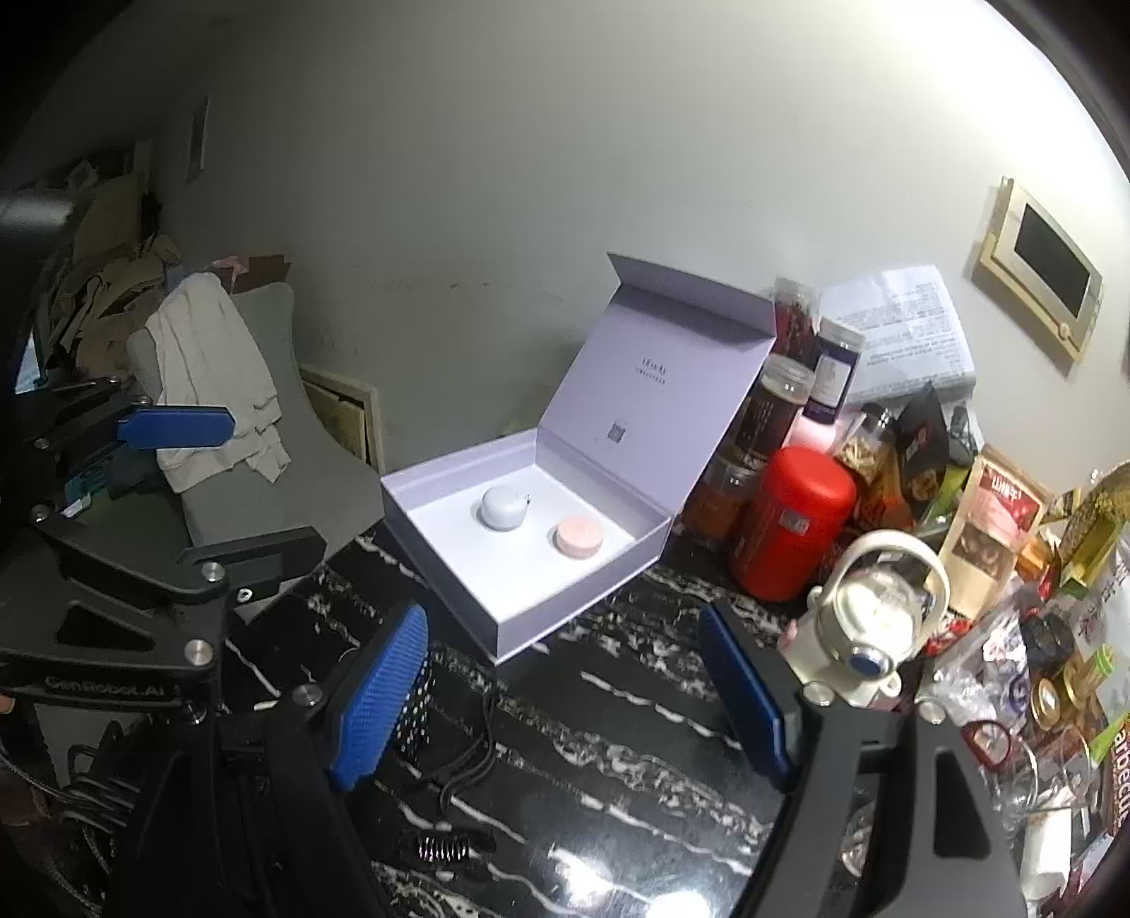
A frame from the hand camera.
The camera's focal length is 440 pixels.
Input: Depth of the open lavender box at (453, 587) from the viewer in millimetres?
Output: 365 mm
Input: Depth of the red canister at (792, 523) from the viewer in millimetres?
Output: 383 mm
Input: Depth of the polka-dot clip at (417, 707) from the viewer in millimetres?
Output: 282 mm
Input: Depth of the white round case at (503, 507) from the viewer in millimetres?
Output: 468 mm
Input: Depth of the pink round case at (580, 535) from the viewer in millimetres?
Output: 463 mm
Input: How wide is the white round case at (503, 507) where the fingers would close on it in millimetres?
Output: 51 mm
